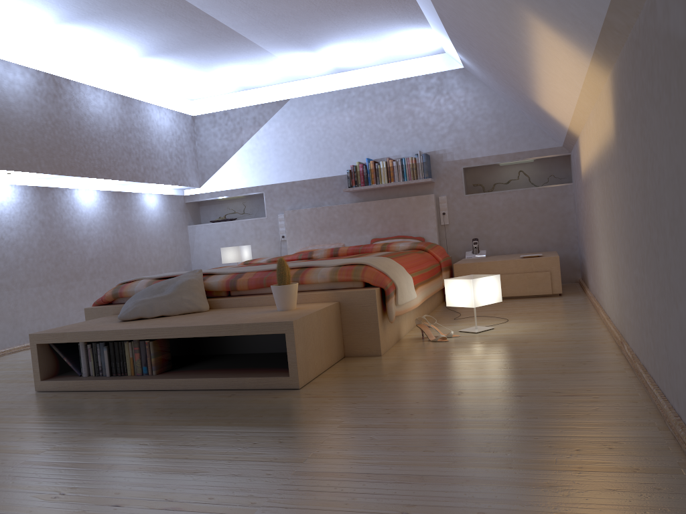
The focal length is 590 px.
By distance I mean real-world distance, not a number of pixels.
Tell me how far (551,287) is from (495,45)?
2.05m

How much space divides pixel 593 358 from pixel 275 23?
3.49 m

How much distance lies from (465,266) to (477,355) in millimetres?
2181

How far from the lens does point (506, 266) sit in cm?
496

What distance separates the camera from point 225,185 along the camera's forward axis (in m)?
6.78

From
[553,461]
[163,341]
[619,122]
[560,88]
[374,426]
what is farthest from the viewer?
[560,88]

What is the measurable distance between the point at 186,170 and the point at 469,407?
5233mm

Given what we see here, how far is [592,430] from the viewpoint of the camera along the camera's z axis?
1.79m

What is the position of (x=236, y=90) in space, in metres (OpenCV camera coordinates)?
(-1.18, -1.85, 6.60)

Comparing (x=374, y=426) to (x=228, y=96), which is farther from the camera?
(x=228, y=96)

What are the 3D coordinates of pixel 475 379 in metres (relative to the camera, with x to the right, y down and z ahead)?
(0.56, 0.52, 2.50)

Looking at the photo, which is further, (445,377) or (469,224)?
(469,224)

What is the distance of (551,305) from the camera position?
4.39 meters

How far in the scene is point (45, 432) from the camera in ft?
7.64

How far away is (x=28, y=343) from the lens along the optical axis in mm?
4691

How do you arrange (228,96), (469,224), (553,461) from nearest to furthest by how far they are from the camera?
(553,461) → (469,224) → (228,96)

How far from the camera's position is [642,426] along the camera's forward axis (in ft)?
5.84

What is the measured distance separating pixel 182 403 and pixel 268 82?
4.57 m

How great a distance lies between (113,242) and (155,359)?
313 cm

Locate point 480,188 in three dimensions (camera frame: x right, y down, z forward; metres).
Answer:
(1.44, -0.72, 6.19)

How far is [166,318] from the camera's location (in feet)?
10.5

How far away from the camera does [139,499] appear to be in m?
1.60
